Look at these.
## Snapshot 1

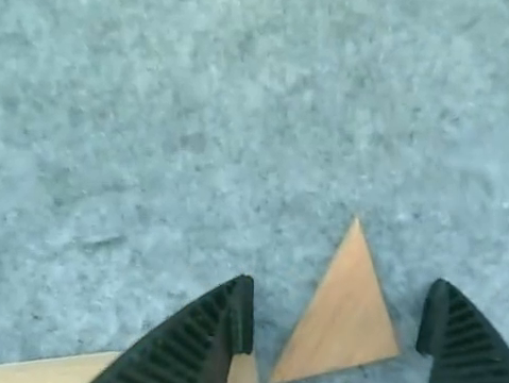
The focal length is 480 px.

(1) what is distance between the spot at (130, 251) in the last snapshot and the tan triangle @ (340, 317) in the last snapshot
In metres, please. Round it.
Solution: 0.06 metres
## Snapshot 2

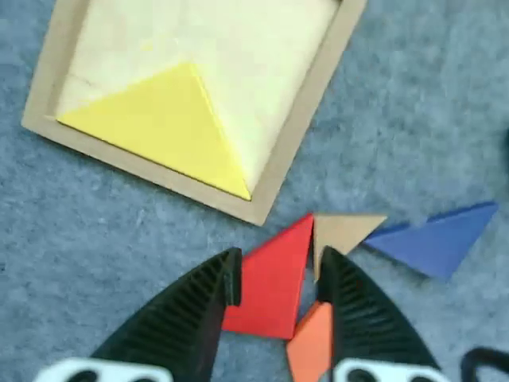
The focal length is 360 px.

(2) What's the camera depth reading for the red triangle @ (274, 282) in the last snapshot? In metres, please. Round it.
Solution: 0.18 metres
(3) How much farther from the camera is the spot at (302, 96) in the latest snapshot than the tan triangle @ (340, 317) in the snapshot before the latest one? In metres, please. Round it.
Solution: 0.04 metres
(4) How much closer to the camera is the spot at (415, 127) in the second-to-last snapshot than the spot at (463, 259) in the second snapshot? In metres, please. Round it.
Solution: 0.07 metres
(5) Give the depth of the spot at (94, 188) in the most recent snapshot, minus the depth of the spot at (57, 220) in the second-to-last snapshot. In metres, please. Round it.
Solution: 0.04 metres
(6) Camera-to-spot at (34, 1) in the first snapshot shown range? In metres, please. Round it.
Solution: 0.13 metres
